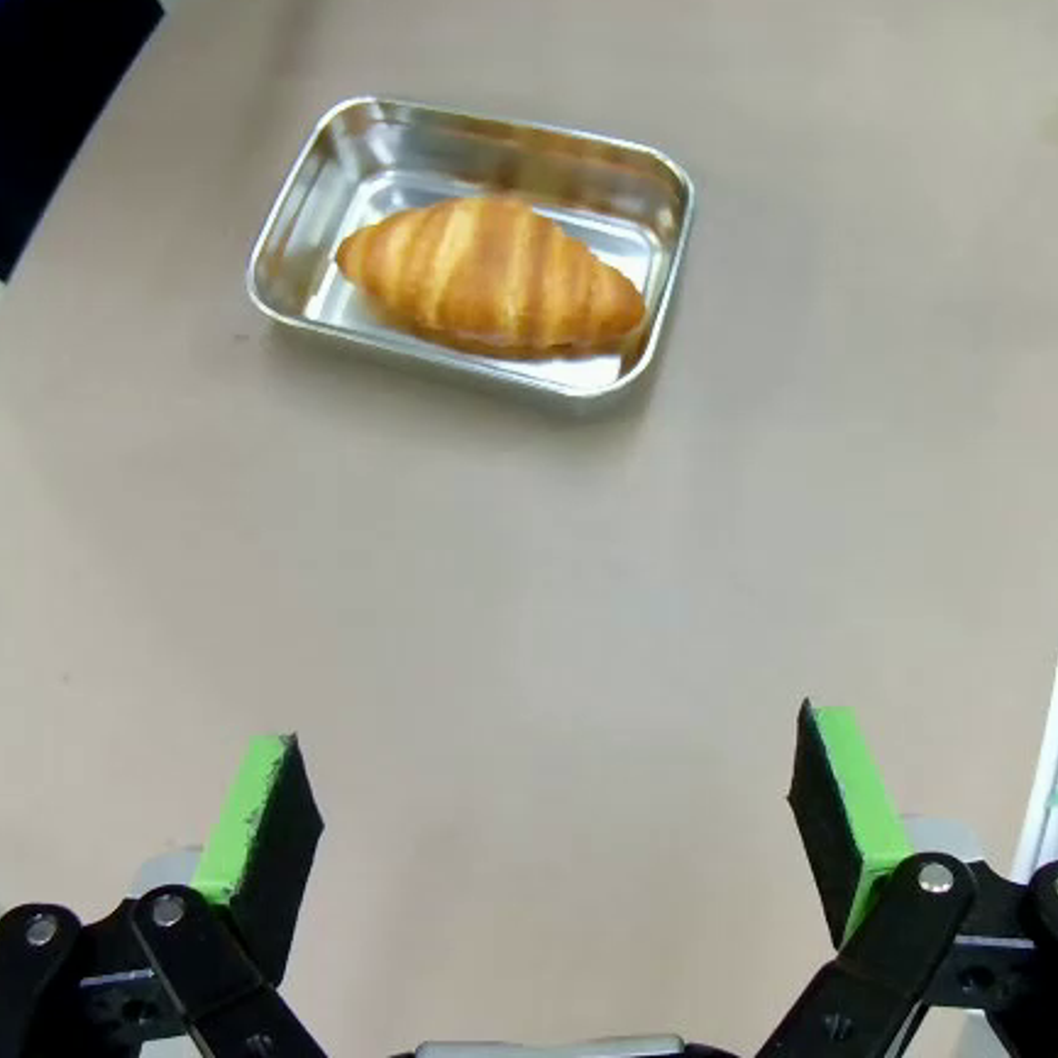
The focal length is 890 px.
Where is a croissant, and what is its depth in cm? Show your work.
Position in the image: (480, 274)
Edges: (339, 264), (630, 283)
Apparent size = √((630 − 339)² + (283 − 264)²) = 292 px
Real size ≈ 13.8 cm
Distance from the camera = focal length × real size ÷ apparent size = 890 × 13.8 ÷ 292 = 42.1 cm
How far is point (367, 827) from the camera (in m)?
0.365
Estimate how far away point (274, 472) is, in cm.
41.0
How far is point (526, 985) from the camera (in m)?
0.343
